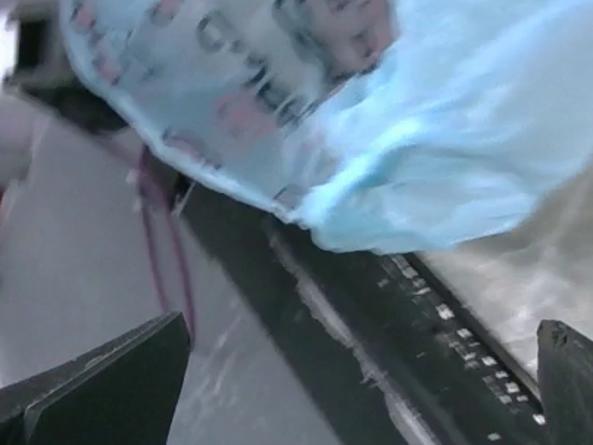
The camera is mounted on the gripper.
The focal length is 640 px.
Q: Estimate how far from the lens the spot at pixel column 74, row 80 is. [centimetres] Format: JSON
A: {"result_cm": 45.5}
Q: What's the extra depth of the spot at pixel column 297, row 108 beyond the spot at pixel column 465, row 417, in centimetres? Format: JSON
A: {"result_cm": 6.1}
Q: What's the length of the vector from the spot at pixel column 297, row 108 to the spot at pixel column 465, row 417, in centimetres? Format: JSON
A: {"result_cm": 21.2}
